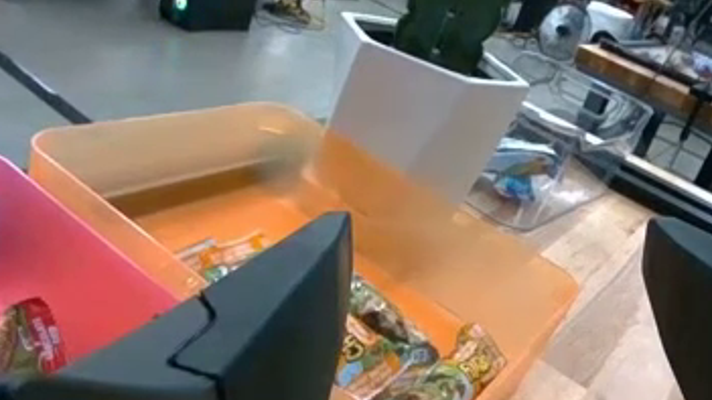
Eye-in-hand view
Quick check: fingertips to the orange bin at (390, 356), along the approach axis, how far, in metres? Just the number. 0.183
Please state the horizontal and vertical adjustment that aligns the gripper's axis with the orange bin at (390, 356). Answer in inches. left by 1.7 and down by 6.6
